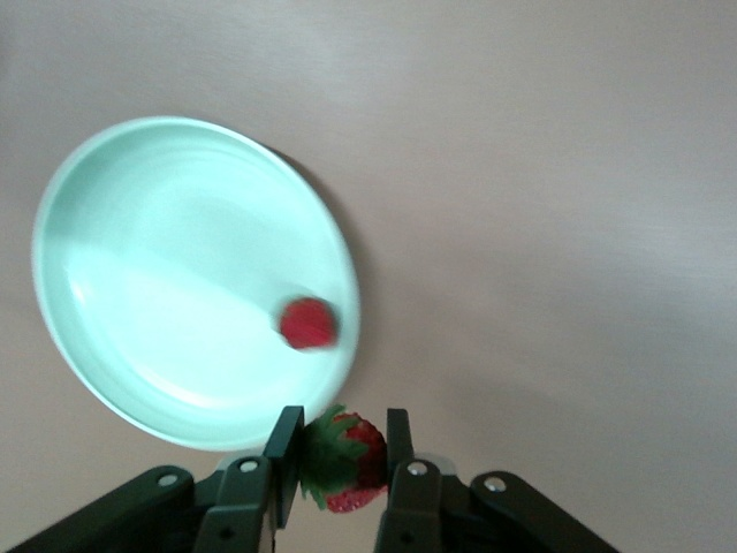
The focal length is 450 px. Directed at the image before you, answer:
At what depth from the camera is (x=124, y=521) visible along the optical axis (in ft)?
0.309

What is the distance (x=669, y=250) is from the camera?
0.774ft

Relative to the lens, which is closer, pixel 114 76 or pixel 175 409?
pixel 114 76

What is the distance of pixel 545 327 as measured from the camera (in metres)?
0.257

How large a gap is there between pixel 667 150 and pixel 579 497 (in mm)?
213

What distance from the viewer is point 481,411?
276 millimetres

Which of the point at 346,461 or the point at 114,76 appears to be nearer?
the point at 346,461

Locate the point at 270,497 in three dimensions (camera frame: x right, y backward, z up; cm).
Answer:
(-2.4, -10.6, -5.2)

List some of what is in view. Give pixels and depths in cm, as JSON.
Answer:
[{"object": "strawberry", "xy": [346, 461], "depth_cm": 13.7}, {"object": "mint-green plate", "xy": [150, 346], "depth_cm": 29.2}]

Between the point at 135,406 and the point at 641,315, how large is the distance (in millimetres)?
314

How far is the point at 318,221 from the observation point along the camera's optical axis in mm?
247

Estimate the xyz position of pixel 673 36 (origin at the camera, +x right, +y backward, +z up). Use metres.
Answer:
(0.143, -0.211, 0.117)

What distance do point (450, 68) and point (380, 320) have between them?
5.68 inches

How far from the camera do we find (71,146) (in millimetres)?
272

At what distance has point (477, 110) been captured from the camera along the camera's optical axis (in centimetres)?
23.3

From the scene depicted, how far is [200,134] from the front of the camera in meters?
0.240

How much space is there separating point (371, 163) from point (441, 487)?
7.02 inches

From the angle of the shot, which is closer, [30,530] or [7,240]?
[7,240]
